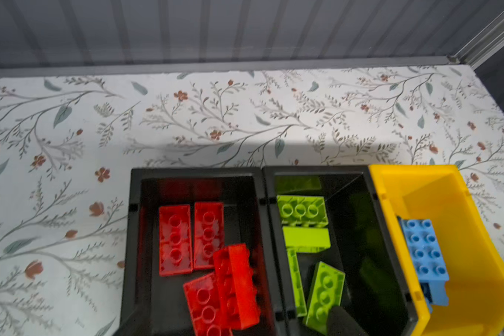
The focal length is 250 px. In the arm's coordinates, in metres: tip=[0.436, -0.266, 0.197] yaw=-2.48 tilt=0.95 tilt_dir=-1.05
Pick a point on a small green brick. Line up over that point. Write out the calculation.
Small green brick: pixel (307, 239)
Where the gripper would land: (205, 316)
Error right in the image ≈ 0.104 m
Error up in the image ≈ 0.067 m
Image right, in the arm's axes = (cos(yaw), sin(yaw)) = (cos(-2.48), sin(-2.48)) = (-0.789, -0.614)
Image up, in the arm's axes = (-sin(yaw), cos(yaw)) = (0.614, -0.789)
Move = error right · image right + error up · image up = 0.104 · (-0.789, -0.614) + 0.067 · (0.614, -0.789) = (-0.041, -0.117) m
Target = tip + move = (0.436, -0.266) + (-0.041, -0.117) = (0.395, -0.383) m
Length of the move = √((-0.041)² + (-0.117)²) = 0.124 m
Lined up before the move (within 0.02 m)? 0.124 ≥ 0.02, so no
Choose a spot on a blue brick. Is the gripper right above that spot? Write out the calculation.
Blue brick: pixel (422, 242)
Where the gripper would land: (205, 316)
Error right in the image ≈ 0.235 m
Error up in the image ≈ 0.066 m
Image right, in the arm's axes = (cos(yaw), sin(yaw)) = (cos(-2.48), sin(-2.48)) = (-0.789, -0.614)
Image up, in the arm's axes = (-sin(yaw), cos(yaw)) = (0.614, -0.789)
Move = error right · image right + error up · image up = 0.235 · (-0.789, -0.614) + 0.066 · (0.614, -0.789) = (-0.145, -0.196) m
Target = tip + move = (0.436, -0.266) + (-0.145, -0.196) = (0.291, -0.462) m
Length of the move = √((-0.145)² + (-0.196)²) = 0.244 m
Lined up (within 0.02 m)? 0.244 ≥ 0.02, so no
